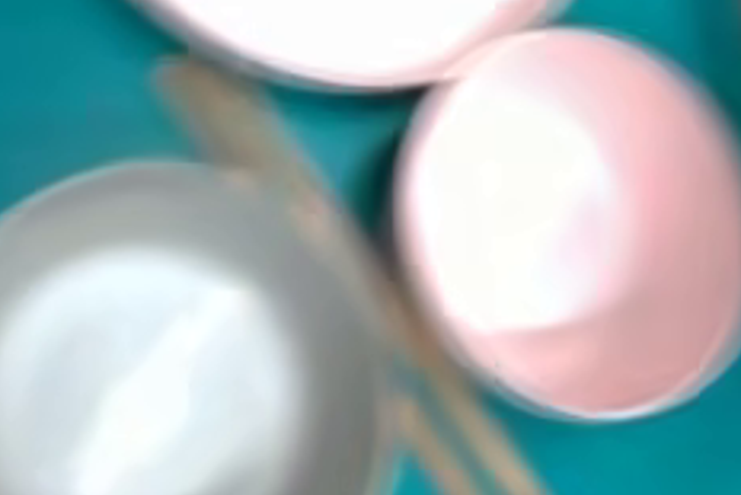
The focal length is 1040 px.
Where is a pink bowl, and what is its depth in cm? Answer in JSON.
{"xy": [573, 190], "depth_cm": 33.9}
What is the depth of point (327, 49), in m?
0.336
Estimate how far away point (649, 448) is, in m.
0.355
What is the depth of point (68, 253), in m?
0.272
